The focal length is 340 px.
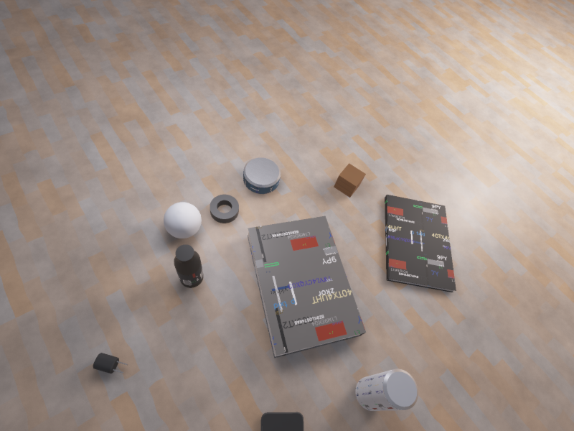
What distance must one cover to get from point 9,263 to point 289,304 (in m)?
0.520

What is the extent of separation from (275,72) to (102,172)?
55.5 centimetres

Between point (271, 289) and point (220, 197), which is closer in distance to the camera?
point (271, 289)

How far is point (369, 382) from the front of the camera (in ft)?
1.776

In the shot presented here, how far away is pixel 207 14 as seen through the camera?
3.592ft

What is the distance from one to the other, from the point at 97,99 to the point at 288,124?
0.486 m

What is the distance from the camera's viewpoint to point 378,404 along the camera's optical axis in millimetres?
514

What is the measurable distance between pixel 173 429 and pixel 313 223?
43.7 centimetres

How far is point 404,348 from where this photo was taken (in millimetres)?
649

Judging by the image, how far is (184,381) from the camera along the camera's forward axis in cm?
56.9

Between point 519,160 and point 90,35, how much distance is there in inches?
49.99

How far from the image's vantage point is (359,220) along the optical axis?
781 mm

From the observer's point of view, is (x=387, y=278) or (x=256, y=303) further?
(x=387, y=278)

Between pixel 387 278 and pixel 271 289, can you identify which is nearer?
pixel 271 289

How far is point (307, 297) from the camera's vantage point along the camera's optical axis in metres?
0.637

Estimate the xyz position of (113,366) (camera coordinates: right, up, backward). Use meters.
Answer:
(-0.281, -0.245, -0.551)

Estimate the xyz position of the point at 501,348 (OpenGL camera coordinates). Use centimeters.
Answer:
(42.8, -26.4, -67.6)

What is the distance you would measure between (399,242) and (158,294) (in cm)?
51.1

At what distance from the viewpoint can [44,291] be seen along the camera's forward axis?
60.8cm

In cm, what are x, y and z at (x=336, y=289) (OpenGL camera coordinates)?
(9.6, -14.3, -65.3)

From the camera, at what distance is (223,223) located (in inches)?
28.57
